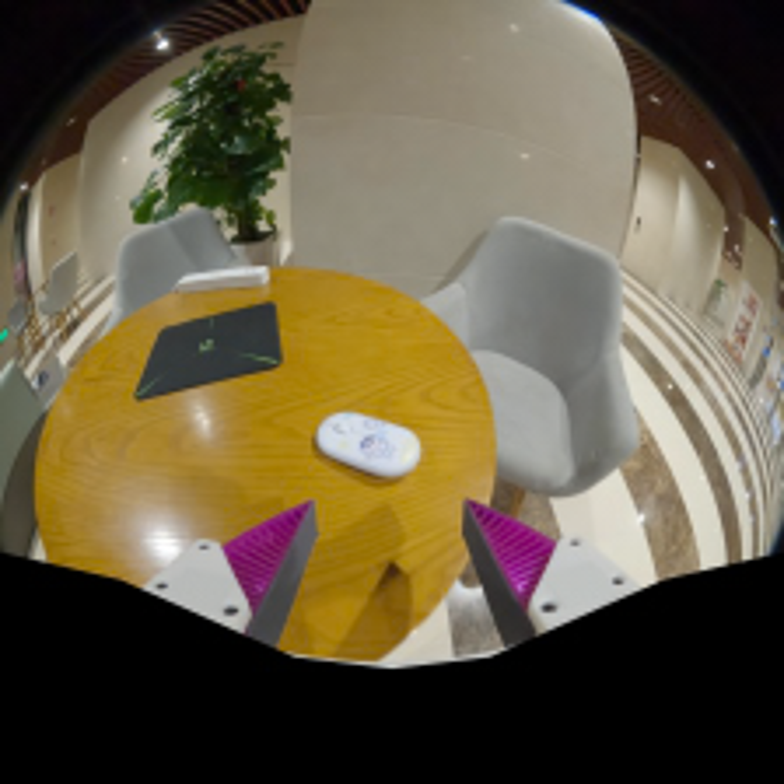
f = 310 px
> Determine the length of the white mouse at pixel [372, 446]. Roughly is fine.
close to 11 cm
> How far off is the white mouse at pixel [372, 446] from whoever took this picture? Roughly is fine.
About 29 cm.
